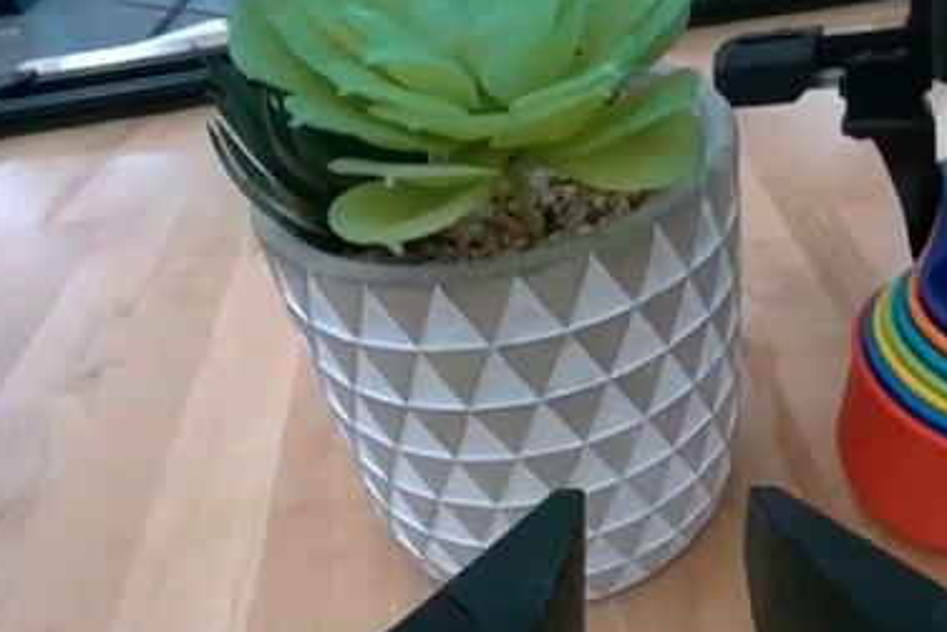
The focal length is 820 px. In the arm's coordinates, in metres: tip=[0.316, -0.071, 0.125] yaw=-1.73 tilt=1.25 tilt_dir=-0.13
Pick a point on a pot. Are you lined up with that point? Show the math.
Pot: pixel (515, 366)
Going straight down, the gripper lands: below the picture
Error right in the picture ≈ -0.031 m
Error up in the picture ≈ 0.074 m
Picture right, in the arm's axes = (cos(yaw), sin(yaw)) = (cos(-1.73), sin(-1.73)) = (-0.159, -0.987)
Picture up, in the arm's axes = (-sin(yaw), cos(yaw)) = (0.987, -0.159)
Move = error right · picture right + error up · picture up = -0.031 · (-0.159, -0.987) + 0.074 · (0.987, -0.159) = (0.078, 0.019) m
Target = tip + move = (0.316, -0.071) + (0.078, 0.019) = (0.394, -0.052) m
Length of the move = √(0.078² + 0.019²) = 0.080 m
Lined up (within 0.02 m)? 0.080 ≥ 0.02, so no
